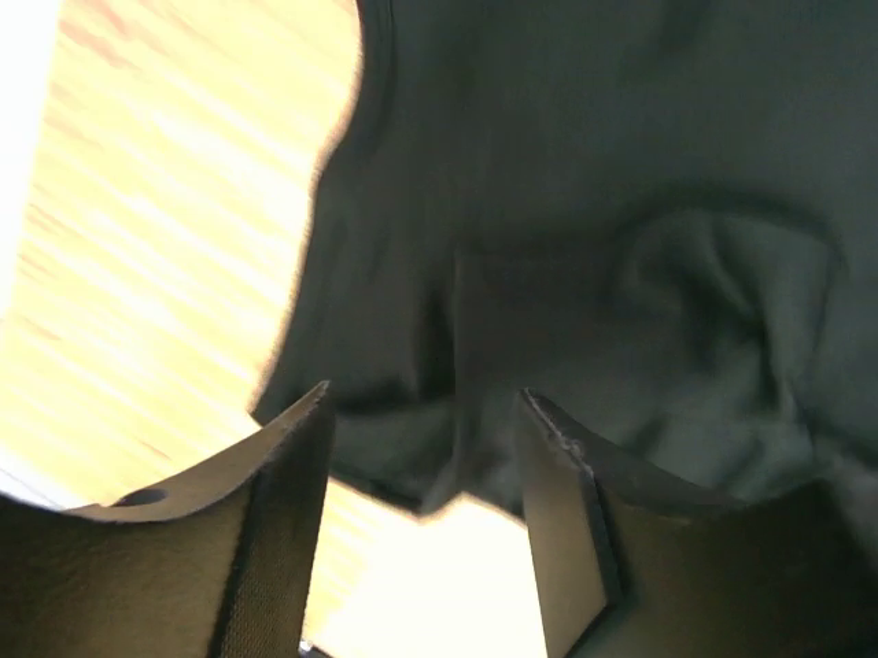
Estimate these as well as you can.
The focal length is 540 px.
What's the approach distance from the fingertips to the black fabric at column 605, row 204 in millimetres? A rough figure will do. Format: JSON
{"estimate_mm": 84}

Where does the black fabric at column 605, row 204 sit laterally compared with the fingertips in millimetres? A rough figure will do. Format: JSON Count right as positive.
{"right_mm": 66}

